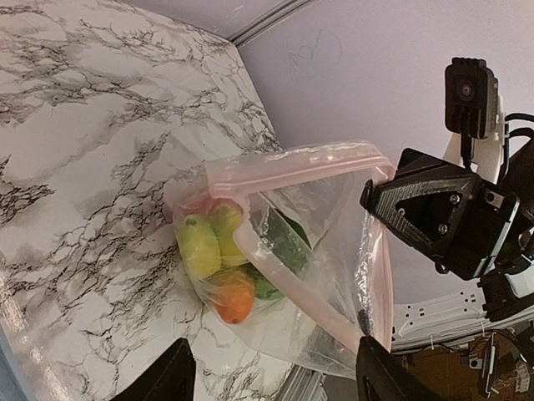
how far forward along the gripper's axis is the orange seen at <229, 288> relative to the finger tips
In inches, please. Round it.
6
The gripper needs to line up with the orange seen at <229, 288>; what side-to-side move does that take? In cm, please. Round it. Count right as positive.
-4
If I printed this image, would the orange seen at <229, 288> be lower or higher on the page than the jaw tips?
higher
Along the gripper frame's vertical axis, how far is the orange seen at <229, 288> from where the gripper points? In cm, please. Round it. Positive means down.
10
